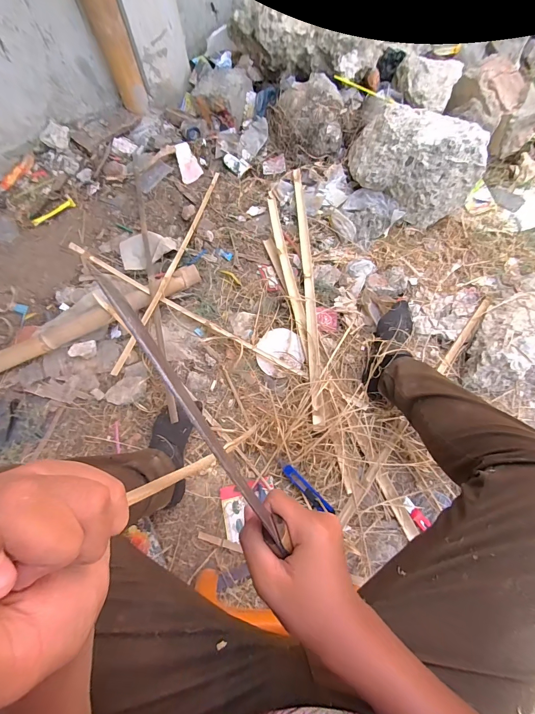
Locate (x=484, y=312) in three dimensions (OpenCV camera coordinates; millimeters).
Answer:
(557, -114, 829)

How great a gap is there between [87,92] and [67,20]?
0.542 feet

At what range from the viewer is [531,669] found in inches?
12.09

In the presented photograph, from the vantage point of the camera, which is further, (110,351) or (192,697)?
(110,351)

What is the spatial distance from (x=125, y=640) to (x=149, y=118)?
4.425 ft

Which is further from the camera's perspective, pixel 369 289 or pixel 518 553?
pixel 369 289

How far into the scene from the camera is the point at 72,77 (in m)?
0.98

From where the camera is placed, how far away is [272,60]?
3.191 ft

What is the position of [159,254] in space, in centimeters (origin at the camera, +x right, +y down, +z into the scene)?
(-29.8, -28.3, 89.0)

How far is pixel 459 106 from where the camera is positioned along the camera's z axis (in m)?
0.96

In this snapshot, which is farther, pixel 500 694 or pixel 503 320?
pixel 503 320

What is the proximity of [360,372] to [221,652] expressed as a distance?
0.61 metres

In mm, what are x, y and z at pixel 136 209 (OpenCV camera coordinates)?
(-401, -453, 992)

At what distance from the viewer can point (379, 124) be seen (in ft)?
2.94

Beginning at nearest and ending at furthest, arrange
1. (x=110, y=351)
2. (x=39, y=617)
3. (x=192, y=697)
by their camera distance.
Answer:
(x=39, y=617) < (x=192, y=697) < (x=110, y=351)

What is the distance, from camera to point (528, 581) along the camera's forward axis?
0.33 meters

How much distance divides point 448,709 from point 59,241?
119.8 centimetres

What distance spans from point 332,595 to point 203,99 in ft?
4.34

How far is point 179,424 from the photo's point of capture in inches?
27.23

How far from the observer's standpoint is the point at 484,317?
0.81 metres

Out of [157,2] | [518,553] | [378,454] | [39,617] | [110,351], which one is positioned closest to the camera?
[39,617]

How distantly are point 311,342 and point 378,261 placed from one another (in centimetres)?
33.2

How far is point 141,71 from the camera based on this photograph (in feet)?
3.34
